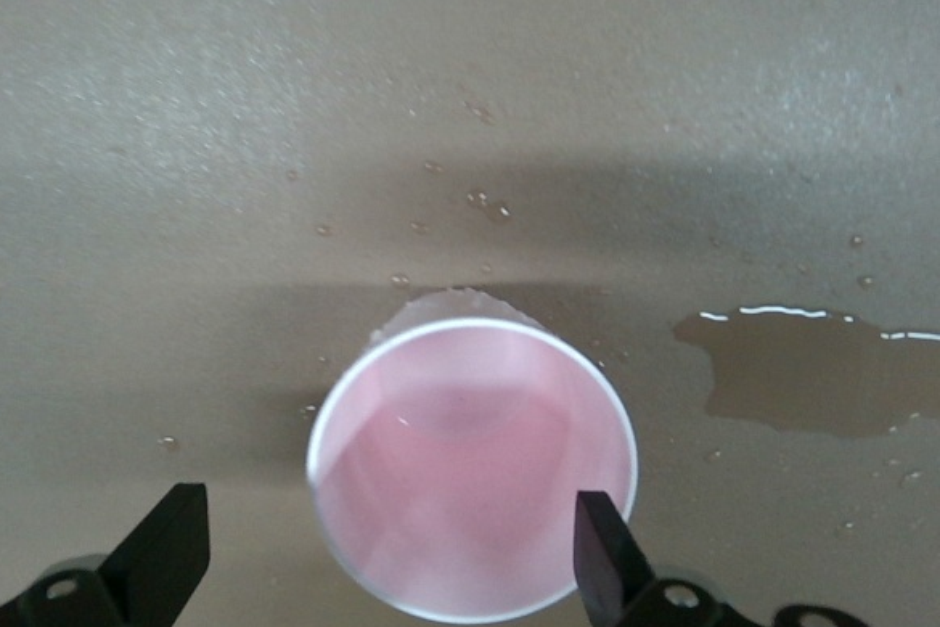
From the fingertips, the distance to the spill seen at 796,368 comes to 163 millimetres.
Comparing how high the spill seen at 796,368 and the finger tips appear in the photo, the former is higher.
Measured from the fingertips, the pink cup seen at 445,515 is 36 millimetres away.
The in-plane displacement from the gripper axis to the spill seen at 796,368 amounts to 146 millimetres right and 27 millimetres up.
